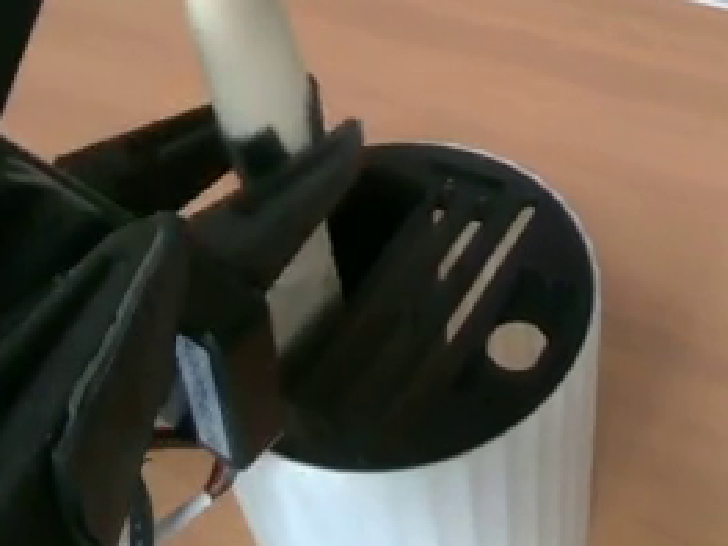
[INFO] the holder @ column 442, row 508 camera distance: 29.3cm.
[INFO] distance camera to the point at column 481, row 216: 34.1cm.
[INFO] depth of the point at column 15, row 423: 8.7cm.
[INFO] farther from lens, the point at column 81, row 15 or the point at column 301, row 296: The point at column 81, row 15.
